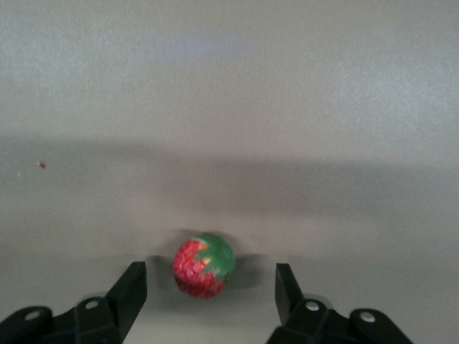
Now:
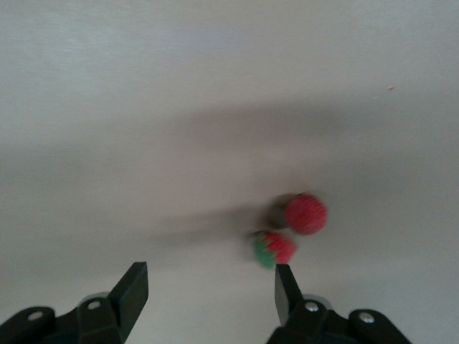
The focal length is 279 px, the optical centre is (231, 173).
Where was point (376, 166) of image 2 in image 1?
[28, 272]
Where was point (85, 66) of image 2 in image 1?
out of view
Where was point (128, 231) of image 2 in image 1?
out of view
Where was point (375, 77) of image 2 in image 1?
[16, 149]
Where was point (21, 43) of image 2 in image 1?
out of view
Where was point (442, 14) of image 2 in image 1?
[105, 87]
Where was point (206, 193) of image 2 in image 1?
out of view
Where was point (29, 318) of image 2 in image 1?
on the gripper
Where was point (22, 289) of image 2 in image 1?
out of view
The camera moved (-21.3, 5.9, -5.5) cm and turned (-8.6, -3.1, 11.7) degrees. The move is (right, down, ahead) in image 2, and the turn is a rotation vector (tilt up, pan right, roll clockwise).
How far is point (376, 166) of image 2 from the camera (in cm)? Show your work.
Same point in image 1: (28, 272)
Lens distortion: small
Corrected for the turn = (28, 272) rotated by (8.6, 3.1, -11.7) degrees = (77, 259)
Disparity in x = 77 - 376 = -299 px
Pixels from centre = 77 - 231 = -154 px
Depth = (focal length · move right - pixels from centre · move ahead) / disparity = (279 · (-21.3) - (-154) · (-5.5)) / (-299) = (-5942.7 - 847) / (-299) = -6789.7 / (-299) = 22.7 cm
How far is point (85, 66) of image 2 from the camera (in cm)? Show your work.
Same point in image 1: out of view, so can't triangulate
Depth ≈ 18.9 cm
